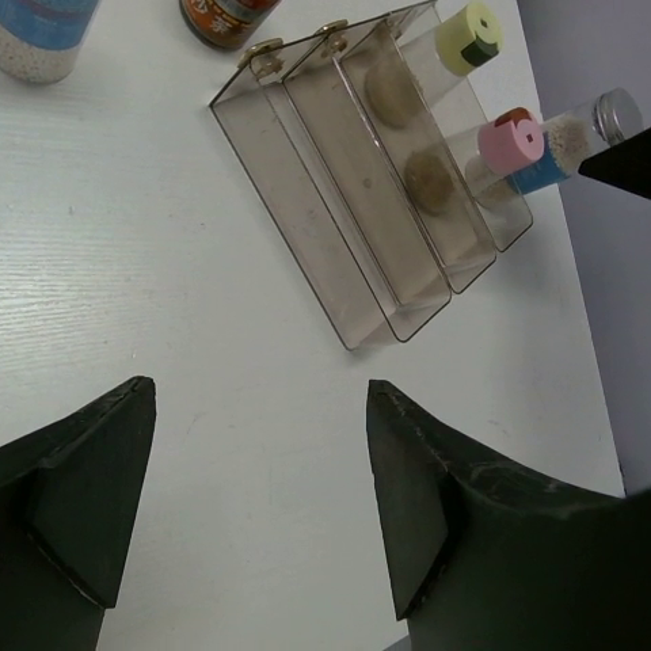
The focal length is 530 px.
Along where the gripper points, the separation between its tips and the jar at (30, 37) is 22.7 centimetres.
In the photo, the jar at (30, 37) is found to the left of the gripper.
